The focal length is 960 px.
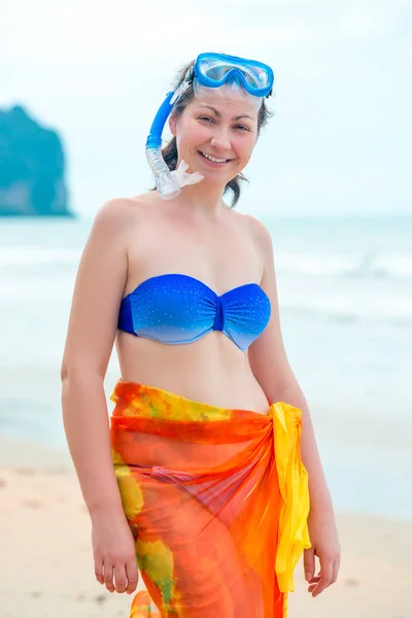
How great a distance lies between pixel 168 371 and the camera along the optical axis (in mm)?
2203

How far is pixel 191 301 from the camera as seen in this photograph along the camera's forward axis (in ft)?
7.16

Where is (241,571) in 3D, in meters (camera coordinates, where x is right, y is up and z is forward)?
(0.08, -0.59, 2.17)

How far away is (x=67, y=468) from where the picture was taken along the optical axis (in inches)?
217

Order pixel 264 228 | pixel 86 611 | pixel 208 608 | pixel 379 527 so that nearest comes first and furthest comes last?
1. pixel 208 608
2. pixel 264 228
3. pixel 86 611
4. pixel 379 527

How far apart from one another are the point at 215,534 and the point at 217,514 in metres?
0.05

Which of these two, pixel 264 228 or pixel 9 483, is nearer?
pixel 264 228

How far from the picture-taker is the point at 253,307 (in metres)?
2.34

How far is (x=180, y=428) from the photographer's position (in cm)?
218

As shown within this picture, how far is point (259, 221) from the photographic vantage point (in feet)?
8.48

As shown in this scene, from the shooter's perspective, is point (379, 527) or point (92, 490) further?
point (379, 527)

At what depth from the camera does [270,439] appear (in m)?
2.31

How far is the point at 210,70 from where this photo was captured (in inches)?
90.6

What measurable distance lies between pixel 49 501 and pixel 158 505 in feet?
9.73

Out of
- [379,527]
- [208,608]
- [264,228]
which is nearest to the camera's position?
[208,608]

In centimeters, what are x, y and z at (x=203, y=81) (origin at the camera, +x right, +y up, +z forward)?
(-1, 54, 229)

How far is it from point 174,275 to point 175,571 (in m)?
0.66

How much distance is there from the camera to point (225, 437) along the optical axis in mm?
2215

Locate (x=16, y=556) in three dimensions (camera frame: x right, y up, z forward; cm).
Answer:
(-82, -108, 418)

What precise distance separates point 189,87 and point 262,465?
93cm

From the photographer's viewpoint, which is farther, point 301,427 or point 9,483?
point 9,483

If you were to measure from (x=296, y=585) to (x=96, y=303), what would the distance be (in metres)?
2.32

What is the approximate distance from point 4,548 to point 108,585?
2345 millimetres
